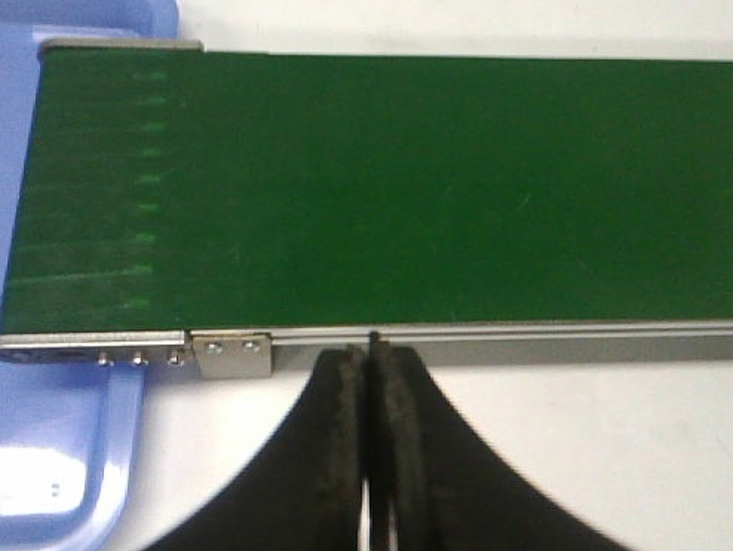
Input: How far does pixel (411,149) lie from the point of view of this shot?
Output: Maybe 35.2cm.
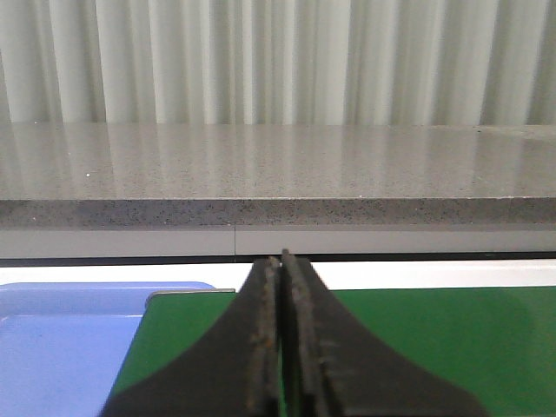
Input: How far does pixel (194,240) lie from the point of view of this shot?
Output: Maybe 58.3cm.
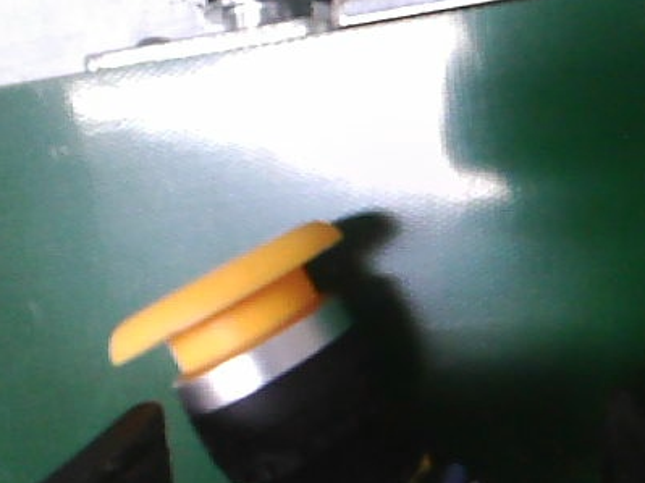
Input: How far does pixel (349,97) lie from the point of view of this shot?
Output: Maybe 13.7cm.
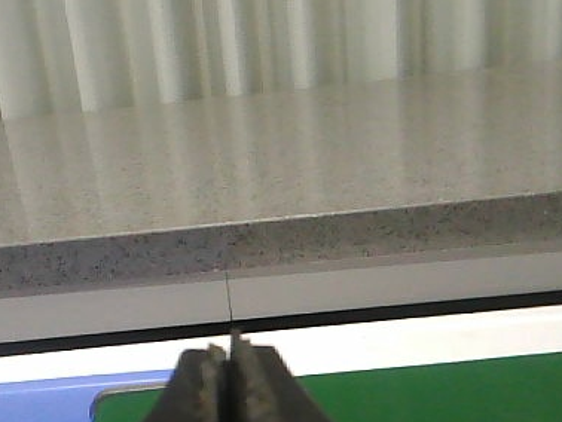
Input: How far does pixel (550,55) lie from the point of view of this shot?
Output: Maybe 108.3cm.
